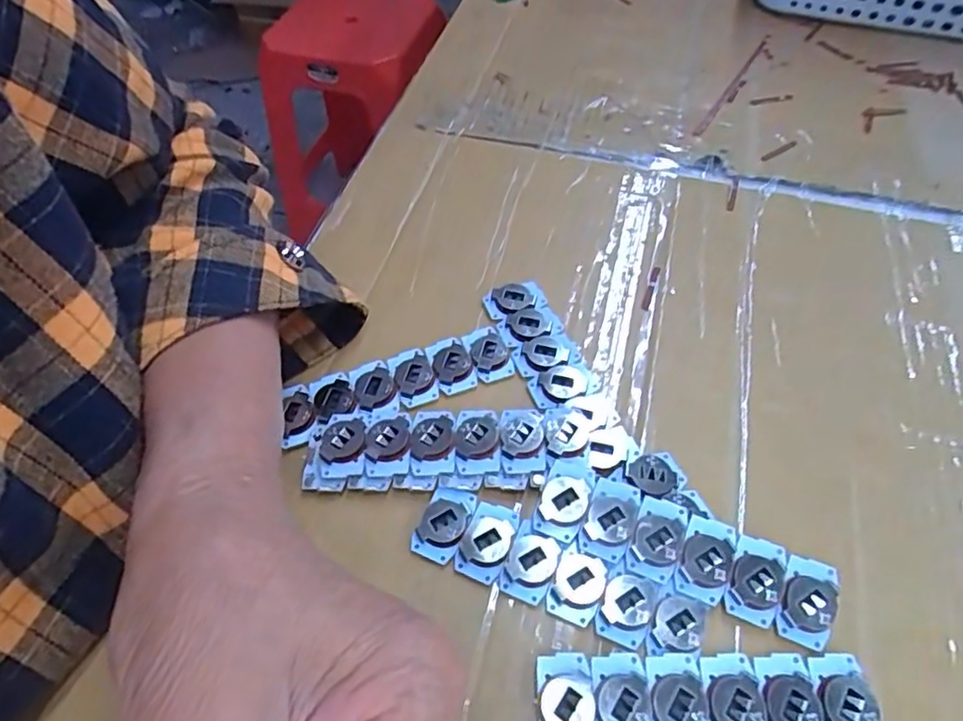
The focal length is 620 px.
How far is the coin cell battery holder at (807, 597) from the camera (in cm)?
21.7
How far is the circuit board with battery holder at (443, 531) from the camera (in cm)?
23.7
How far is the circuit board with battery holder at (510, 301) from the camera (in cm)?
30.4
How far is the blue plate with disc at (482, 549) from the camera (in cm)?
23.4
